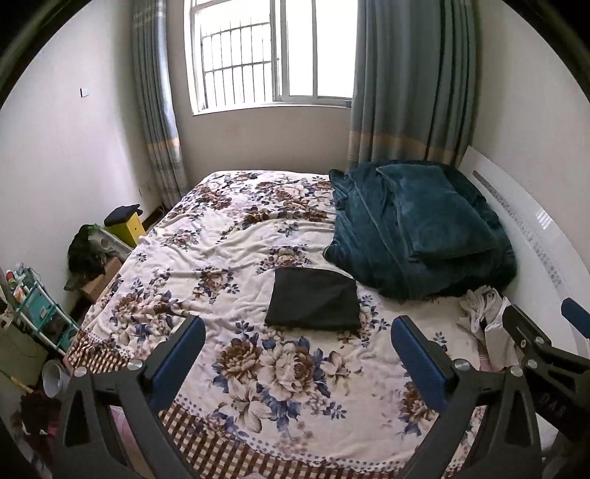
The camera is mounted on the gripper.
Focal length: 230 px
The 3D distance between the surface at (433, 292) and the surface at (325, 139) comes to 1.39 meters.
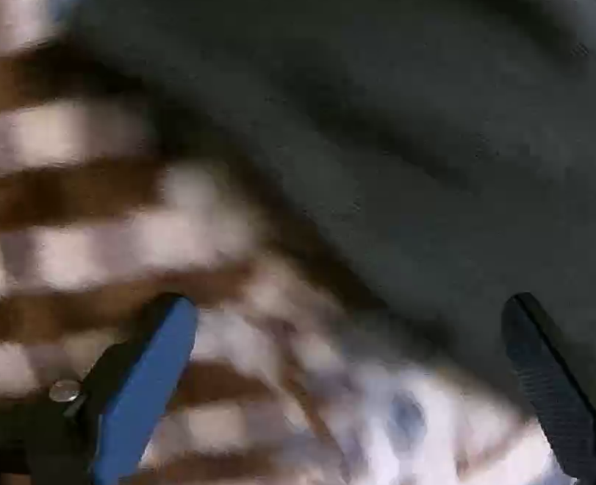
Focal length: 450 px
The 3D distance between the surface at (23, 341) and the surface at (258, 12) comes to 0.12 meters.
